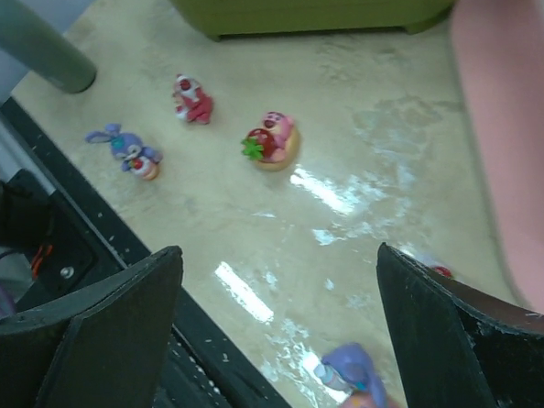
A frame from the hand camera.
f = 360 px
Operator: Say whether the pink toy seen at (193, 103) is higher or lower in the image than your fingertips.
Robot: Higher.
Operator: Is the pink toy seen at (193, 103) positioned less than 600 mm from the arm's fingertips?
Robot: Yes.
